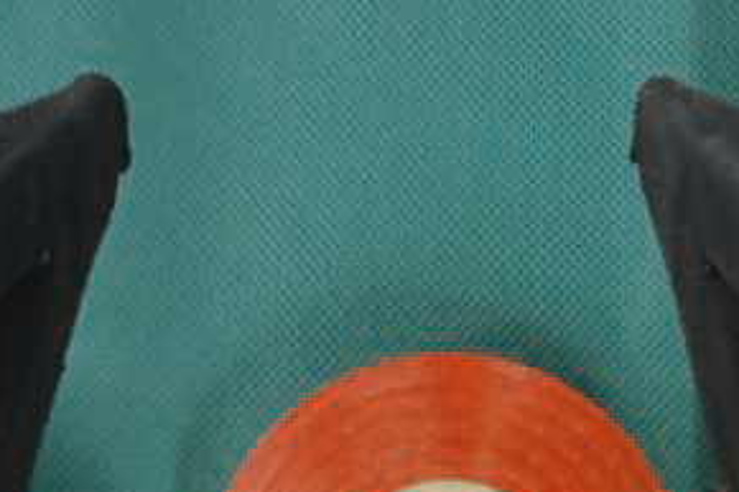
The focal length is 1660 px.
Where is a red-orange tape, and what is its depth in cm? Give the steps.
Pixel: (406, 434)
Opposite edges: (238, 475), (656, 475)
Apparent size = 656 - 238 = 418 px
True size ≈ 6.3 cm
Depth = focal length * true size / apparent size = 1660 * 6.3 / 418 = 25.0 cm
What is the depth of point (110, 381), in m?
0.268
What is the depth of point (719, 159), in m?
0.131
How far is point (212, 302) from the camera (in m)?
0.271
